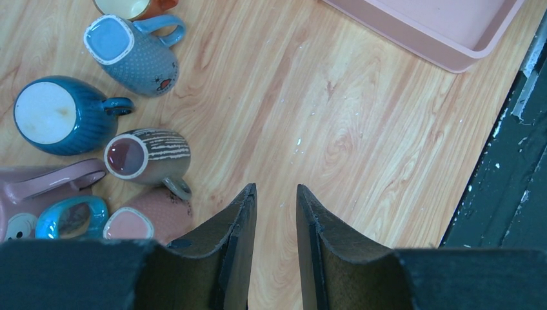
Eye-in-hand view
Would the test x < width / 2 evaluate to true for the mug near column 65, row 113?
yes
If the robot kept only the left half of the image, would the part of the pink tray near column 451, row 30 still be visible?
no
Would a gripper starting at the left edge of the image have less or more risk of hitting the pink tray near column 451, row 30 than one at the right edge?
less
